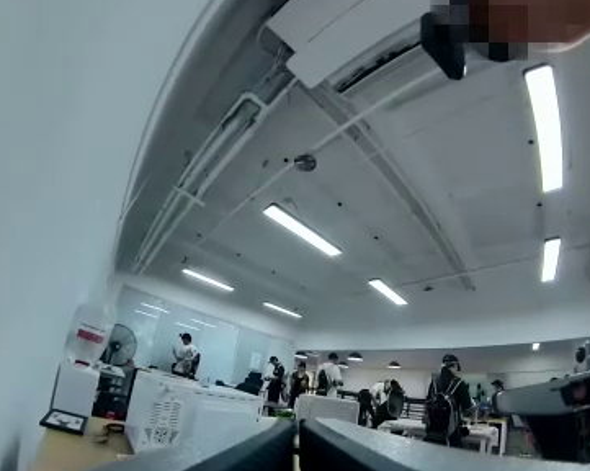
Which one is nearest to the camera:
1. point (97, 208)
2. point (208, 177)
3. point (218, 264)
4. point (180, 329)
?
point (97, 208)

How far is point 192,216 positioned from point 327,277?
3.273 m

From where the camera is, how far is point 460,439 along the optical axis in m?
1.404

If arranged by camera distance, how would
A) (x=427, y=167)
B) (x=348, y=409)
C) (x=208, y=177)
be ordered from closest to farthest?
(x=348, y=409)
(x=208, y=177)
(x=427, y=167)

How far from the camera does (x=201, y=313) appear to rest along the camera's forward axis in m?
5.169

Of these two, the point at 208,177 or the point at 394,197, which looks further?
the point at 394,197

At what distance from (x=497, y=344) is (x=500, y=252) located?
191.4 cm

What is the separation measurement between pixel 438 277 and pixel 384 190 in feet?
8.621

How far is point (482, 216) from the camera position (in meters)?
3.061

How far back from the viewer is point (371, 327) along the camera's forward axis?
17.364ft

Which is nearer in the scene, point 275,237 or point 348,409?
point 348,409

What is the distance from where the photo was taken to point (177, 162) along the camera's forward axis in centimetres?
337.5

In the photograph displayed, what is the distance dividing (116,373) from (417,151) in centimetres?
434.7

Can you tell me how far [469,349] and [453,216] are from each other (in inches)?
120.90

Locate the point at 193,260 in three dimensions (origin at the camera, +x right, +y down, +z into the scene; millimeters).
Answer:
(-2345, 523, 5493)

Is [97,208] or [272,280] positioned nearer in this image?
[97,208]

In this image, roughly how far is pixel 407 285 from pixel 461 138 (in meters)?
3.589

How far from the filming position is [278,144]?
3.090 m

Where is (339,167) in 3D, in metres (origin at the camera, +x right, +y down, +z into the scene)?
(0.559, -0.882, 3.211)

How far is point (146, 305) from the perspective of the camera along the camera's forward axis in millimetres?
4659

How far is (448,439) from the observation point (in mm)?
1423

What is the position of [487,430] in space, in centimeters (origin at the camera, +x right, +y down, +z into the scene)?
(212.2, 196.0, 168.2)

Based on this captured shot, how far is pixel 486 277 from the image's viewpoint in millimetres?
4374
